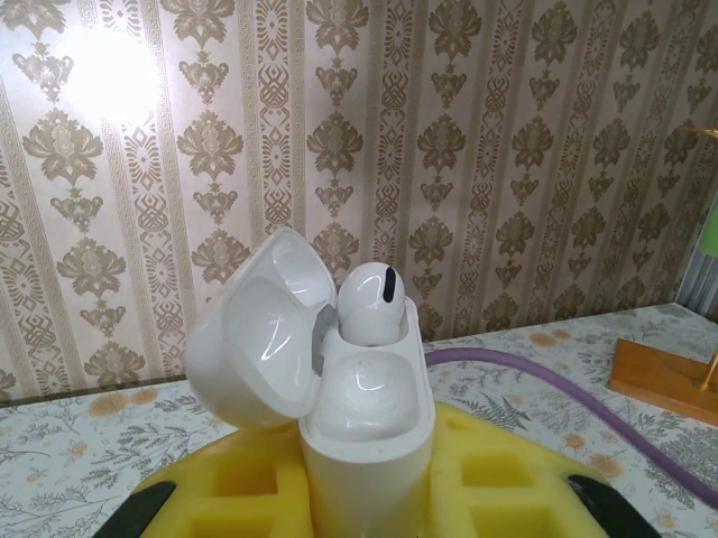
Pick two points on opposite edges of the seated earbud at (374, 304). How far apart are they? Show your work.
Real size ≈ 1.4 cm
Endpoints: (338, 304), (404, 304)
Size in the image = 404 − 338 = 66 px
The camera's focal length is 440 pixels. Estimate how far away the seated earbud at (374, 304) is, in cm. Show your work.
Distance = focal length × real size / size in the image = 440 × 1.4 / 66 = 9.3 cm
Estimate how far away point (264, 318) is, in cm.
6.9
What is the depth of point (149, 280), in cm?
52.2
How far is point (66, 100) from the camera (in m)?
0.425
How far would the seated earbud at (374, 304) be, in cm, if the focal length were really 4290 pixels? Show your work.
Distance = focal length × real size / size in the image = 4290 × 1.4 / 66 = 91.0 cm
